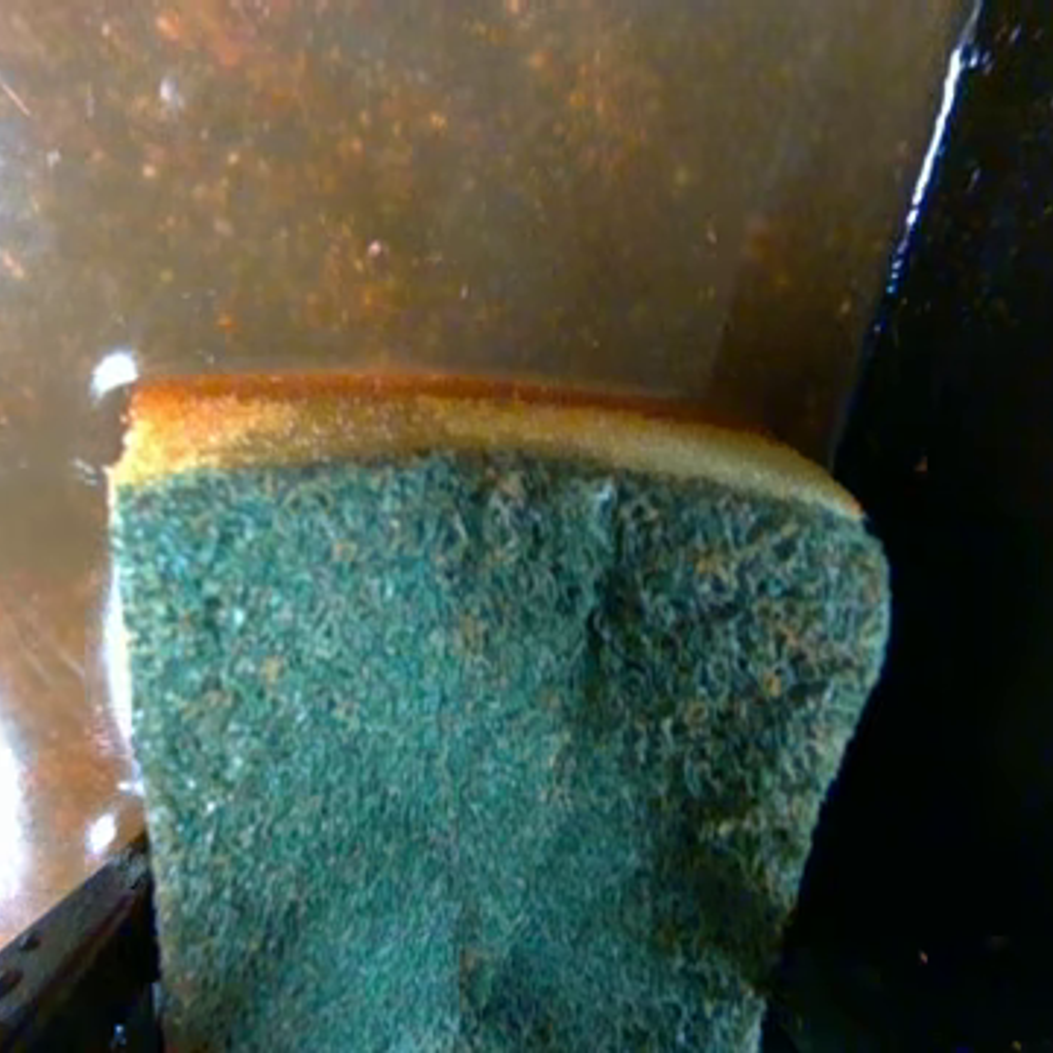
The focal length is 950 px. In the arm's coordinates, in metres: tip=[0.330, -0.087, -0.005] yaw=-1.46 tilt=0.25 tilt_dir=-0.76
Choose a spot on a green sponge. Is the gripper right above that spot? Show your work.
Green sponge: at (489, 703)
Spot straight below the gripper: (455, 865)
Error right in the image ≈ -0.002 m
Error up in the image ≈ 0.028 m
Image right, in the arm's axes = (cos(yaw), sin(yaw)) = (cos(-1.46), sin(-1.46)) = (0.111, -0.994)
Image up, in the arm's axes = (-sin(yaw), cos(yaw)) = (0.994, 0.111)
Move = error right × image right + error up × image up = -0.002 × (0.111, -0.994) + 0.028 × (0.994, 0.111) = (0.028, 0.005) m
Goal = tip + move = (0.330, -0.087) + (0.028, 0.005) = (0.358, -0.082) m
Length of the move = √(0.028² + 0.005²) = 0.028 m
Lined up (within 0.02 m)? 0.028 ≥ 0.02, so no
